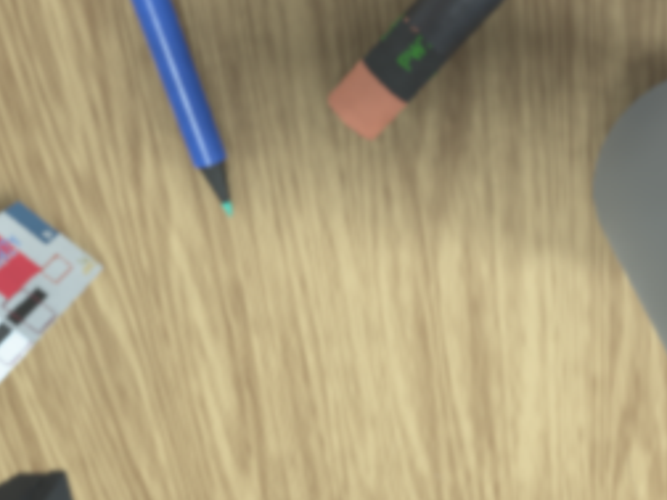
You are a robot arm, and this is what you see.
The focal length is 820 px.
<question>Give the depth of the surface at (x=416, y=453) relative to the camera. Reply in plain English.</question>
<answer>The z-distance from the camera to the surface at (x=416, y=453) is 34.6 centimetres.</answer>
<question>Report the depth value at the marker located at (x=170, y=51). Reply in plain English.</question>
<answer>The z-distance from the camera to the marker located at (x=170, y=51) is 28.1 centimetres.</answer>
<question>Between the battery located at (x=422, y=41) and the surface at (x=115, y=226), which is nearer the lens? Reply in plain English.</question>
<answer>When the surface at (x=115, y=226) and the battery located at (x=422, y=41) are compared by distance to the camera, the closer is the battery located at (x=422, y=41).</answer>
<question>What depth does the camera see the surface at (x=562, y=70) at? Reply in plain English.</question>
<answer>Along the camera's viewing axis, the surface at (x=562, y=70) is 27.9 centimetres out.</answer>
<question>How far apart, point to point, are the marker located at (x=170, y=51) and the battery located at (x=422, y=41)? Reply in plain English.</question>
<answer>The distance of the marker located at (x=170, y=51) from the battery located at (x=422, y=41) is about 8.4 centimetres.</answer>
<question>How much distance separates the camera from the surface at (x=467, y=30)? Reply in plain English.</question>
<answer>The camera is separated from the surface at (x=467, y=30) by 26.0 centimetres.</answer>
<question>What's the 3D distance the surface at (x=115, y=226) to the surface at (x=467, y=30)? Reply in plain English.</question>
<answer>In the real scene, the surface at (x=115, y=226) and the surface at (x=467, y=30) are separated by 15.0 centimetres, point to point.</answer>
